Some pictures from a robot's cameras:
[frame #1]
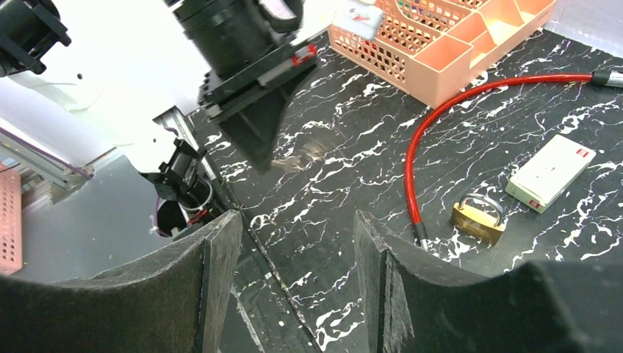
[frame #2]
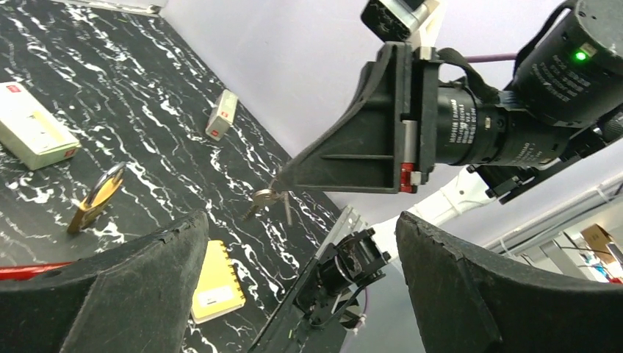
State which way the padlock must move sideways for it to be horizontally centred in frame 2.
right

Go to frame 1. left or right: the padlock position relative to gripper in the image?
right

